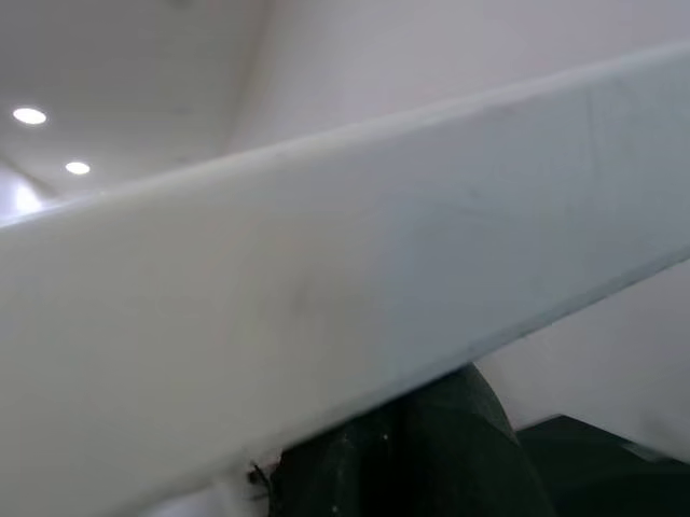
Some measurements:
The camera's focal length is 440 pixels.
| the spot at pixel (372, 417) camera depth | 6.2 centimetres |
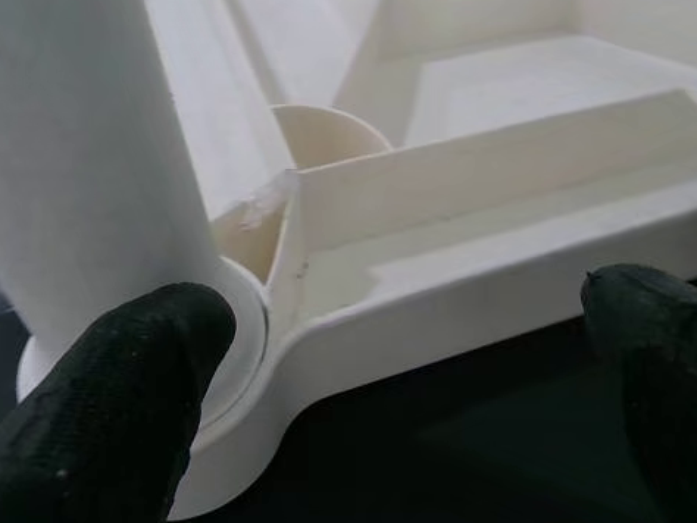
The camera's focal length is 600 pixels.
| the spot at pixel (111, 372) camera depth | 7.1 centimetres |
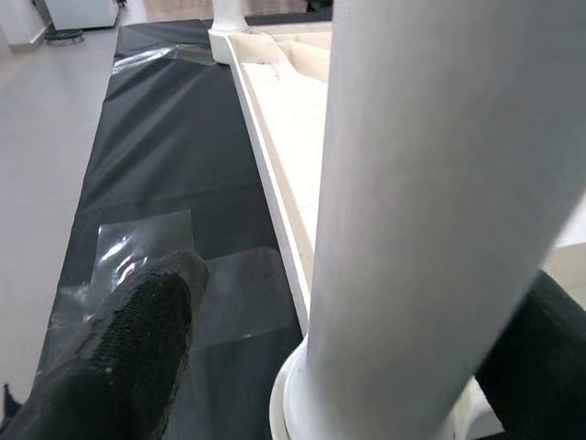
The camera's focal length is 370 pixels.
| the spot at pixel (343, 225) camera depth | 6.3 centimetres |
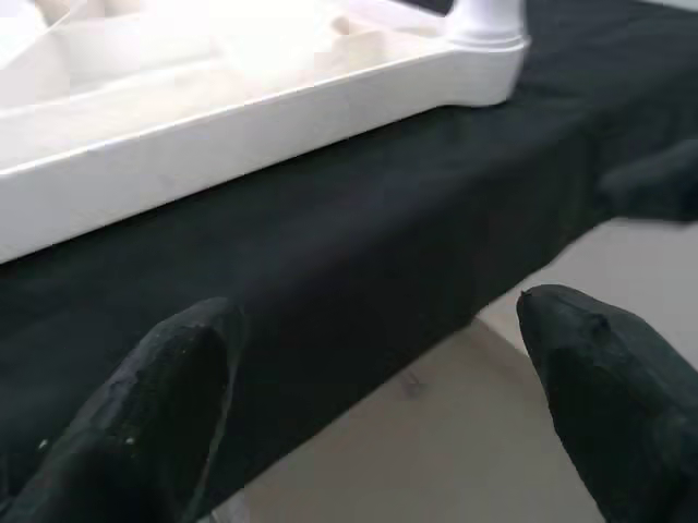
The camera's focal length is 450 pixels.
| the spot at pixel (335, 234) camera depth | 19.8 centimetres |
